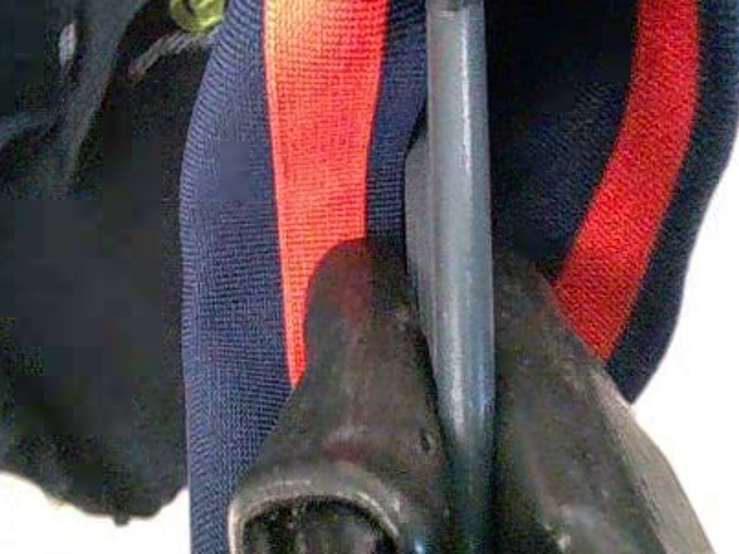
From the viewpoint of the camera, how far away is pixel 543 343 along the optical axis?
0.068 meters

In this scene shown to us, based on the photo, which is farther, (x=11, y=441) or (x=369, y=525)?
(x=11, y=441)

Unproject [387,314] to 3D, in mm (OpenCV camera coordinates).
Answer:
(2, 4, 75)

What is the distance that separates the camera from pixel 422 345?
0.071 metres

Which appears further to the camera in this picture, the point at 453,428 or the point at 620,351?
the point at 620,351

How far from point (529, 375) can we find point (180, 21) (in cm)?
28.9

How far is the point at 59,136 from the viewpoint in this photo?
1.025 feet

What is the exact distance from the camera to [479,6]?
7.3cm

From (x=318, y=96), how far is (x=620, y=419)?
5.0 cm

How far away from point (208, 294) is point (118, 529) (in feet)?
2.604

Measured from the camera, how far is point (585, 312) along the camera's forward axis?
103 mm

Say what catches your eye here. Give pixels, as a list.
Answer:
- grey hanger (450, 156)

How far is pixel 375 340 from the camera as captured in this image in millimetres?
69

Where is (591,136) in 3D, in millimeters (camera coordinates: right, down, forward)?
(29, -18, 98)

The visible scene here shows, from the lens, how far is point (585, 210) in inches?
3.95

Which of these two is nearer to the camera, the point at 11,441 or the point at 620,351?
the point at 620,351

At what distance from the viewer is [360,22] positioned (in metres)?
0.081
